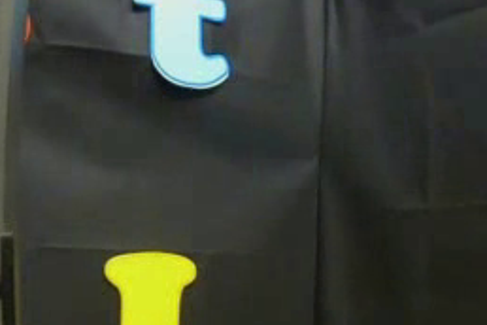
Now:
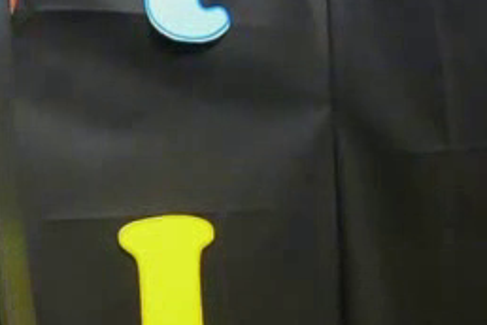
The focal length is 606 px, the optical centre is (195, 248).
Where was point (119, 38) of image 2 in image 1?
[123, 79]
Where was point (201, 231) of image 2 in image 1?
[183, 269]
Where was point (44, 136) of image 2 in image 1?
[44, 166]
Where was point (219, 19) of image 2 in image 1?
[220, 67]
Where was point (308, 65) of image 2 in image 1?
[301, 117]
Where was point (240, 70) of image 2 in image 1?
[234, 118]
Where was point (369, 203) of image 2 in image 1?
[347, 252]
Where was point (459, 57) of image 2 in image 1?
[444, 117]
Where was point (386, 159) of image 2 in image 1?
[366, 211]
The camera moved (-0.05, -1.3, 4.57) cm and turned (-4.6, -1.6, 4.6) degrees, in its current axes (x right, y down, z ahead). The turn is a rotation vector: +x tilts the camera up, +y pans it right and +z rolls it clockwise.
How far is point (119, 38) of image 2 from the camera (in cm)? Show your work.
In image 1: (123, 79)
Lens distortion: too large to triangulate
Depth by eye ≈ 105.7 cm
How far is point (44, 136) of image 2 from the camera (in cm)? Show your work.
In image 1: (44, 166)
Lens distortion: too large to triangulate
Depth by eye ≈ 100.4 cm
